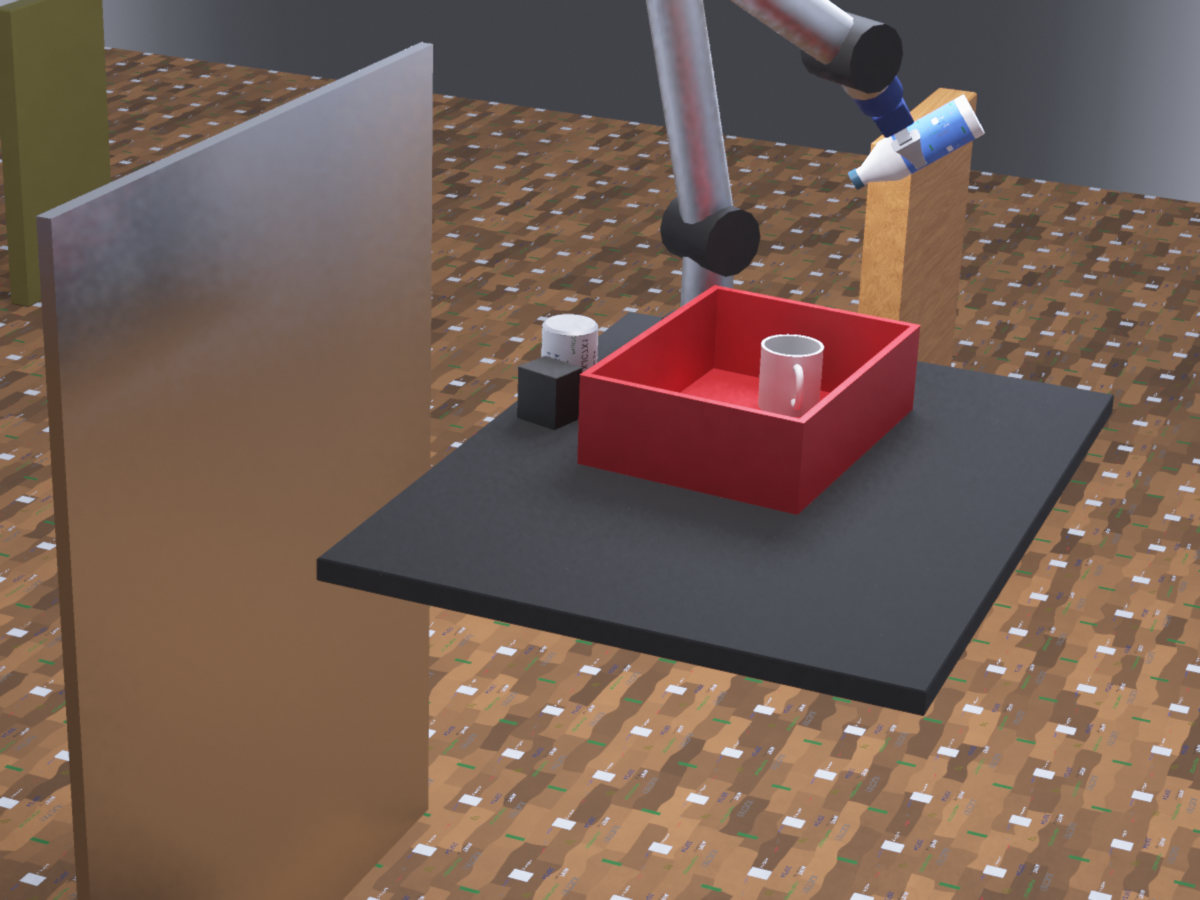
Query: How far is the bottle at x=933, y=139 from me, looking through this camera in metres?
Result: 3.54
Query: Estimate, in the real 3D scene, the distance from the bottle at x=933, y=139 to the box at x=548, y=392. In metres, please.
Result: 0.78
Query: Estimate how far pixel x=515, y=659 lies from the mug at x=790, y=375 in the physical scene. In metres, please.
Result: 1.53
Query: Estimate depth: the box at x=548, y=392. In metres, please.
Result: 3.14
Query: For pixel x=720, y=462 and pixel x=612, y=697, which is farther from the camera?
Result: pixel x=612, y=697
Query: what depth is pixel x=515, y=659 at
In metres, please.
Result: 4.58
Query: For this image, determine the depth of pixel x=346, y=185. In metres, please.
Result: 3.39
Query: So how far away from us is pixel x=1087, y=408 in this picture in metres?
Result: 3.28
